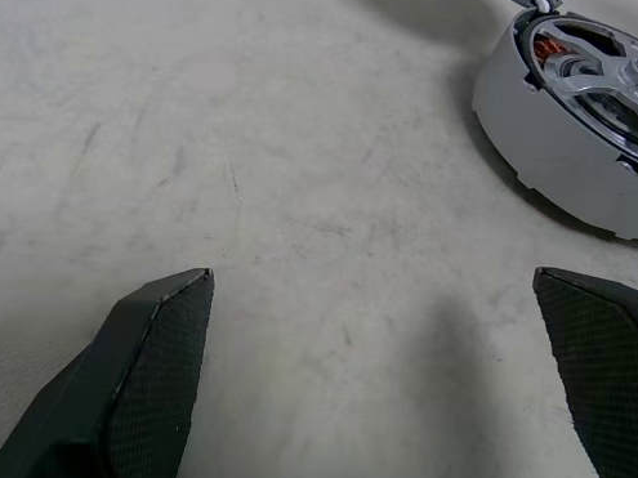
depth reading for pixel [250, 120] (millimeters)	139
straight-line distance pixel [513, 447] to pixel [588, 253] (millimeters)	72
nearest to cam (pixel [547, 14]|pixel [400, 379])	pixel [400, 379]
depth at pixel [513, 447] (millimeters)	101
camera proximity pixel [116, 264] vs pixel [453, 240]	pixel [116, 264]
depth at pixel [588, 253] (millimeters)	148
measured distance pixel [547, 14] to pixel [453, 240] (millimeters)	90
